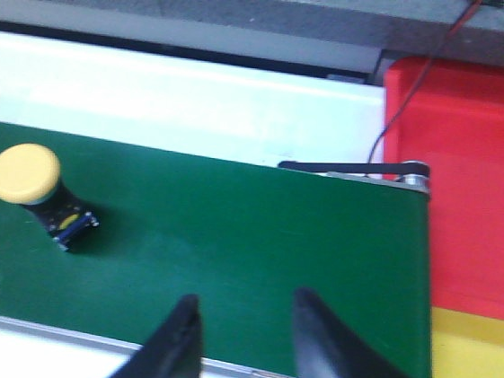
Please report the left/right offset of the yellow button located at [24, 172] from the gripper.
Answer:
0.123 metres to the left
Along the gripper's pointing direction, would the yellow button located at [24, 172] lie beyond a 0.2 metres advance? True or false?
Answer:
false
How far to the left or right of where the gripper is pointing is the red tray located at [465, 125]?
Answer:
0.224 metres to the right
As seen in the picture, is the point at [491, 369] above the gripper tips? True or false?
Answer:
false
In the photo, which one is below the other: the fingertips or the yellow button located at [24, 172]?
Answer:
the fingertips
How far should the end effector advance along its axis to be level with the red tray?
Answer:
0.346 metres
